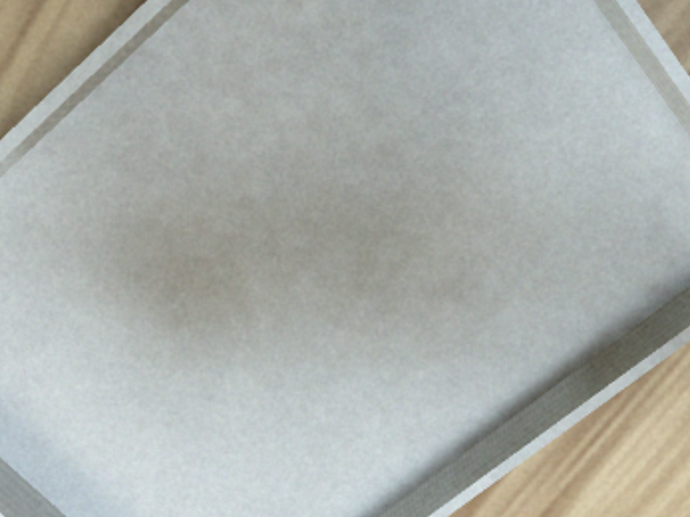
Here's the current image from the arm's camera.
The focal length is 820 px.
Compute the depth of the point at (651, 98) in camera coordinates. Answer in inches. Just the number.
7

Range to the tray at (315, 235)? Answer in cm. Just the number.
19

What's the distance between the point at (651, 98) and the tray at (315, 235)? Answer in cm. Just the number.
8

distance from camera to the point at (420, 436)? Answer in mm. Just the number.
206

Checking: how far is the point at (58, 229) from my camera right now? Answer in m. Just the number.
0.19

